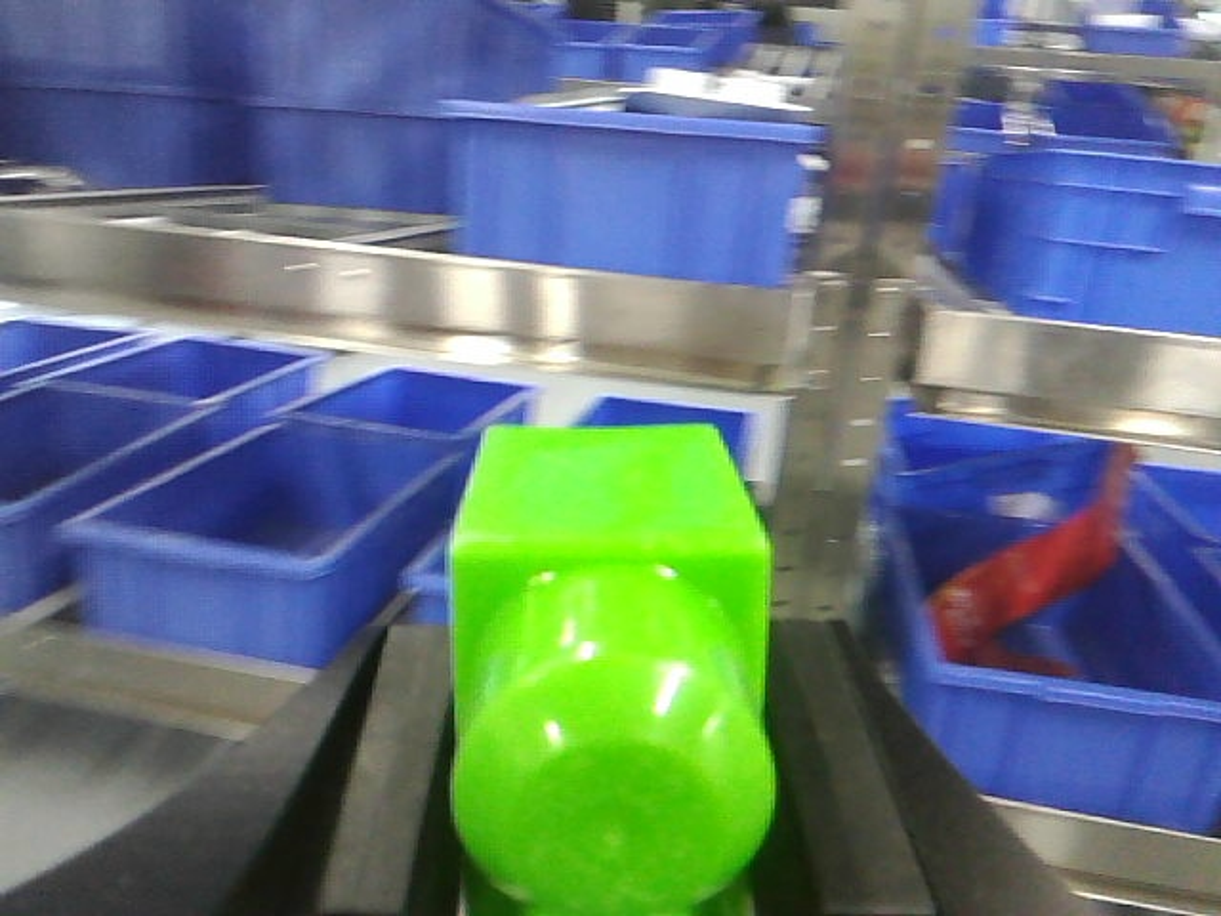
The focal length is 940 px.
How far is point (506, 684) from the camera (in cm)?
8.5
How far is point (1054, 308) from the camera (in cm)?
87.0
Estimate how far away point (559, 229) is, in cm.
96.8
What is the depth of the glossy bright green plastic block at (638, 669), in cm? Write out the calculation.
Actual size: about 3.2 cm
Opposite edges: (453, 671), (766, 669)
Apparent size = sqrt((766 - 453)^2 + (671 - 669)^2) = 313 px
Depth = focal length * actual size / apparent size = 940 * 3.2 / 313 = 9.6 cm
